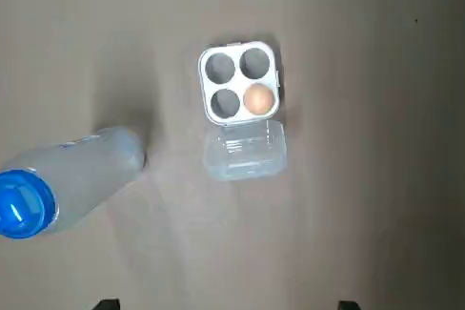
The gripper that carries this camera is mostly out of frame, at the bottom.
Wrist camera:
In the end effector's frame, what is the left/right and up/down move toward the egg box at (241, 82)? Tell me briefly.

You'd move 11 mm to the left and 146 mm up.

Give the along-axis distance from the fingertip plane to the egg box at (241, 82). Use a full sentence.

The along-axis distance from the fingertips to the egg box at (241, 82) works out to 363 mm.

